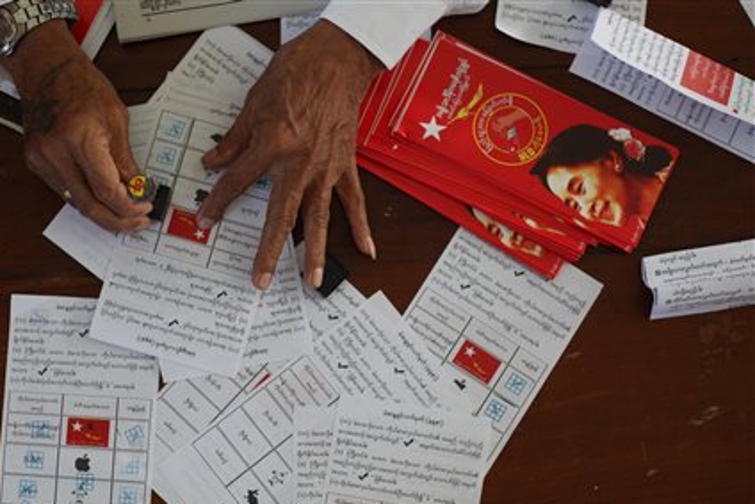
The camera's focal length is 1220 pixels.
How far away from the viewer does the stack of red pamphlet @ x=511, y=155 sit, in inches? 33.6
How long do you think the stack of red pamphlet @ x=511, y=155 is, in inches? 8.5
